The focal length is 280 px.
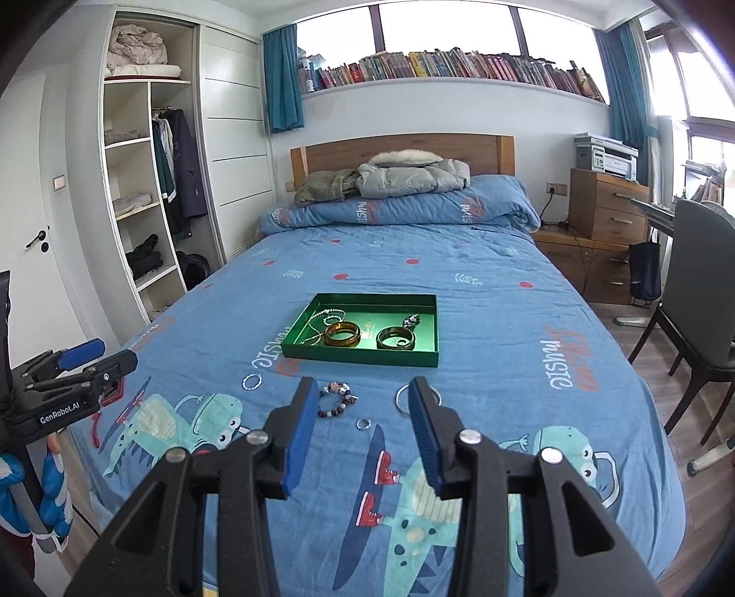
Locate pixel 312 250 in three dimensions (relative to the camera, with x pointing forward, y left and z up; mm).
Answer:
(1168, 217, 250)

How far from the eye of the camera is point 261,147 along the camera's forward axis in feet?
5.89

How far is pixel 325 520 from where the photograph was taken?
26.5cm

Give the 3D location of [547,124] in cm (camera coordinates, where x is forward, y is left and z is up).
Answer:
(128.8, -123.6, 124.5)

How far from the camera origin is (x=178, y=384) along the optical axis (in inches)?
19.52

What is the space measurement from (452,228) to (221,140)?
4.910 ft

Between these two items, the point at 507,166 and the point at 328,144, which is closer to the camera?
the point at 507,166

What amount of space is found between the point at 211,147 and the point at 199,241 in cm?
62.3

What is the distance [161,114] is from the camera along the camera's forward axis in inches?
42.08

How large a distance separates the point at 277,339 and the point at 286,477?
1.857 feet

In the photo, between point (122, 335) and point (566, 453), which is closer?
point (566, 453)

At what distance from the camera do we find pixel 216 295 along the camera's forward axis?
879mm

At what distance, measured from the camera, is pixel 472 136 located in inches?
57.67

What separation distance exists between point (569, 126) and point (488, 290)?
5.535ft

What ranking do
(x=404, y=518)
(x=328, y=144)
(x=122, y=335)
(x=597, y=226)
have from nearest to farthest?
(x=404, y=518) < (x=122, y=335) < (x=597, y=226) < (x=328, y=144)

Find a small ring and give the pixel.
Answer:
[363, 424]

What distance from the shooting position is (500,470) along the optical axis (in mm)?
60

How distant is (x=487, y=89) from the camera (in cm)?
130.4
